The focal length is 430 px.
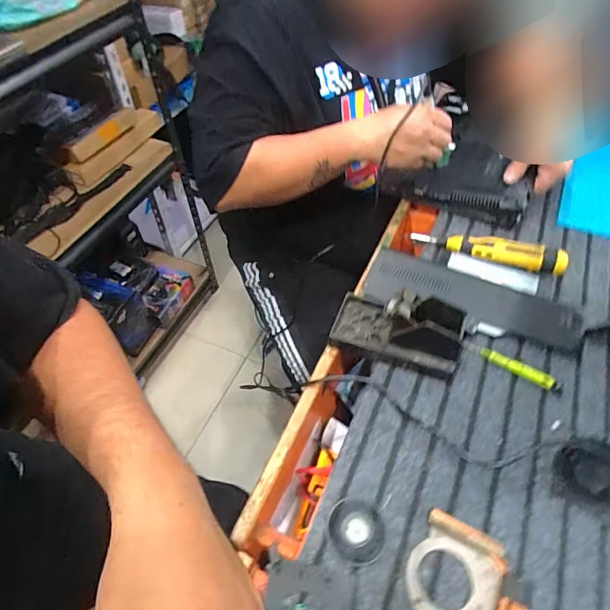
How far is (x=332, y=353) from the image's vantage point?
0.565 m

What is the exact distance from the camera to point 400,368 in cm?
54.5

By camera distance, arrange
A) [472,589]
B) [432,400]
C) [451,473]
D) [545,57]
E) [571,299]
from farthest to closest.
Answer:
[545,57], [571,299], [432,400], [451,473], [472,589]

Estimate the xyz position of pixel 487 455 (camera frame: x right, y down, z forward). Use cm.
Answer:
(20.1, 16.5, 47.1)

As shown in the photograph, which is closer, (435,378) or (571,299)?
(435,378)

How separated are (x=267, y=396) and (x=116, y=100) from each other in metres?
0.968

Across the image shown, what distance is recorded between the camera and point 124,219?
1.536 meters

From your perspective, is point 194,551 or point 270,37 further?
point 270,37

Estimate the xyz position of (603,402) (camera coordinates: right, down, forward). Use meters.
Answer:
(0.356, 0.116, 0.510)

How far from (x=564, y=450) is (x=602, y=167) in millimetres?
630

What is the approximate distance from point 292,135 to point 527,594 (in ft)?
2.095

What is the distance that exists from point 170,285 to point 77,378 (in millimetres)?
1195

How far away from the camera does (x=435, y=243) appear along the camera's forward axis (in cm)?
67.8

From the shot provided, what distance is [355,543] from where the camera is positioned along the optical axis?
0.423m

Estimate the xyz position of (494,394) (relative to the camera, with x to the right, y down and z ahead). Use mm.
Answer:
(233, 109, 524)

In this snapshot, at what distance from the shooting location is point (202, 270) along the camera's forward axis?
1.541 metres

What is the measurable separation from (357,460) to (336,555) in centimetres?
9.7

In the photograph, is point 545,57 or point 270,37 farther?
point 545,57

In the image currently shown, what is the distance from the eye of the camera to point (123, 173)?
43.64 inches

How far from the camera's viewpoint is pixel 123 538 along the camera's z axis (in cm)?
21.9

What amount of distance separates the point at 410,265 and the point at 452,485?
12.38 inches

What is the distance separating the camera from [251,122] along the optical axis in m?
0.652

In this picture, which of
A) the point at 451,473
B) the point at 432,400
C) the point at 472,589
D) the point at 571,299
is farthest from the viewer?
the point at 571,299
